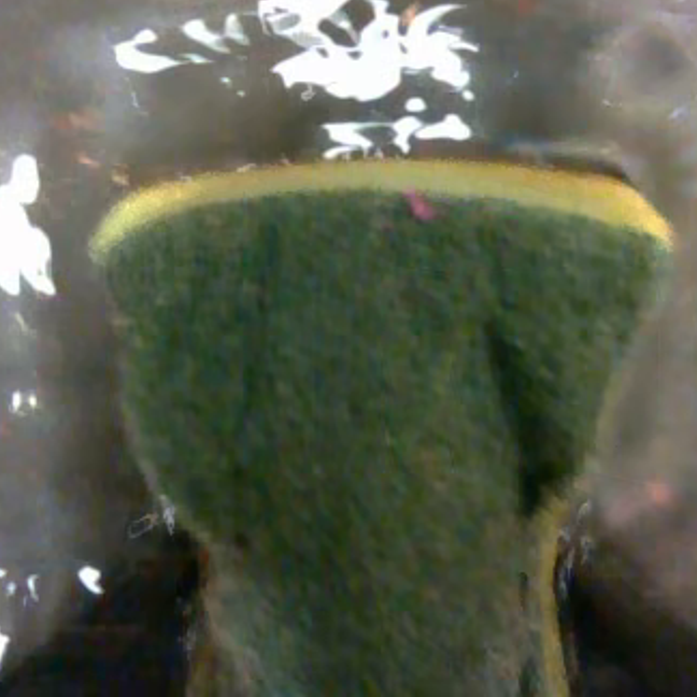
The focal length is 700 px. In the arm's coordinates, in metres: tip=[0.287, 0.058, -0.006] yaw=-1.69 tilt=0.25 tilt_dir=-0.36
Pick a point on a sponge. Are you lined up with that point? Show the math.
Sponge: at (377, 308)
Where the gripper would land: (373, 563)
Gap right in the image ≈ -0.001 m
Gap up in the image ≈ 0.038 m
Image right, in the arm's axes = (cos(yaw), sin(yaw)) = (cos(-1.69), sin(-1.69)) = (-0.119, -0.993)
Image up, in the arm's axes = (-sin(yaw), cos(yaw)) = (0.993, -0.119)
Move = gap right * image right + gap up * image up = -0.001 * (-0.119, -0.993) + 0.038 * (0.993, -0.119) = (0.038, -0.004) m
Target = tip + move = (0.287, 0.058) + (0.038, -0.004) = (0.325, 0.054) m
Length of the move = sqrt(0.038^2 + (-0.004)^2) = 0.038 m
Lined up (within 0.02 m)? 0.038 >= 0.02, so no
